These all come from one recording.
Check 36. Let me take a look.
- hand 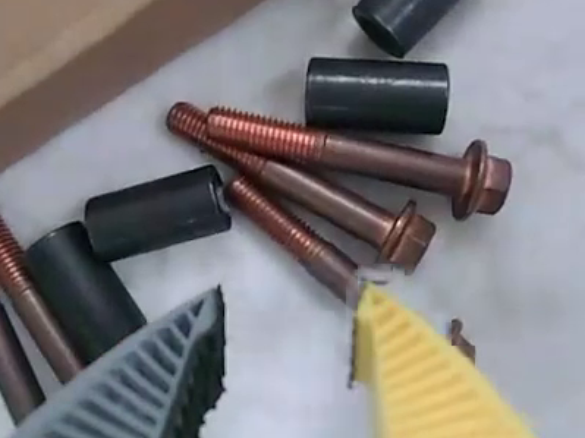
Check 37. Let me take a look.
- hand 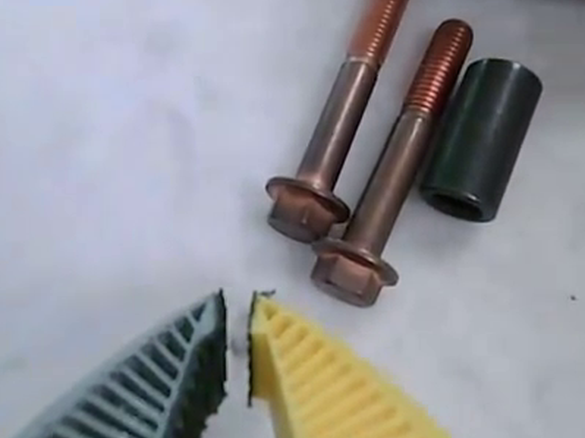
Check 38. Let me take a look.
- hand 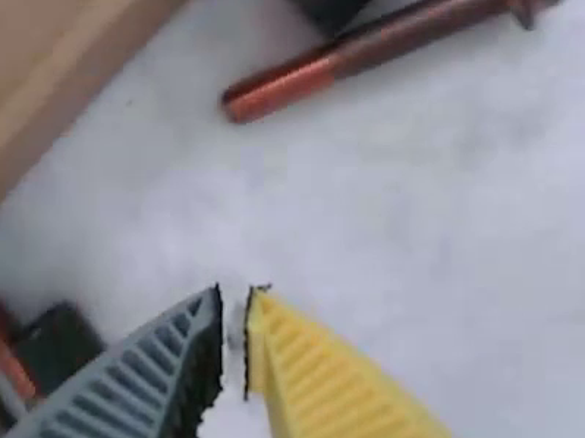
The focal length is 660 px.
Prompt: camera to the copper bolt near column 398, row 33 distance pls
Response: 0.158 m

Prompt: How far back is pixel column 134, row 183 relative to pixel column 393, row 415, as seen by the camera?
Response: 0.073 m

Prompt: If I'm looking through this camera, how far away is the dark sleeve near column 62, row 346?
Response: 0.184 m

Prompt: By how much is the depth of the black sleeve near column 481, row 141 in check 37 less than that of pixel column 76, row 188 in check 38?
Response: 0.029 m

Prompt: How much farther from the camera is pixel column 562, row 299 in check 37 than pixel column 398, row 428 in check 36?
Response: 0.059 m

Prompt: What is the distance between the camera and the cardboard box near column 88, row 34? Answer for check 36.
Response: 0.141 m

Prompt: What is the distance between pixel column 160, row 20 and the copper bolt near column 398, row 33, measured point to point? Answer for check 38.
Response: 0.057 m

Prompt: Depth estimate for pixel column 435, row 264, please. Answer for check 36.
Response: 0.180 m

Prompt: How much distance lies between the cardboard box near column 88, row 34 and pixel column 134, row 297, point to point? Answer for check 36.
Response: 0.074 m

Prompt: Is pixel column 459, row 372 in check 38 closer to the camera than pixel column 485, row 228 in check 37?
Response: no

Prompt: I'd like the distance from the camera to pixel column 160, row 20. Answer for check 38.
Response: 0.155 m

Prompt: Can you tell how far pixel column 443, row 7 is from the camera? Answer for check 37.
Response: 0.174 m

